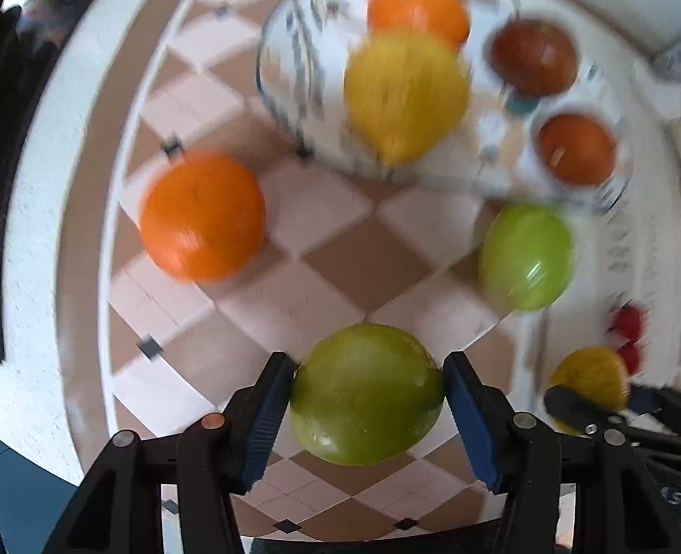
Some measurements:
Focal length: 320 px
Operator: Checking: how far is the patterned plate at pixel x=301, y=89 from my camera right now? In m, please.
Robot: Somewhere near 0.160 m.
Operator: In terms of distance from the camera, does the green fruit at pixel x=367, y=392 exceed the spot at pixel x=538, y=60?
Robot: No.
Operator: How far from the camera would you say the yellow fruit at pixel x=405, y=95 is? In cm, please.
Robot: About 11.6 cm from the camera.
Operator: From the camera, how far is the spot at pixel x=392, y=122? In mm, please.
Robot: It's 127 mm away.
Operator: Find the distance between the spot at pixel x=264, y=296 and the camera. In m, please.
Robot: Somewhere near 0.173 m.
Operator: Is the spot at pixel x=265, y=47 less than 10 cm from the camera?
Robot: No.
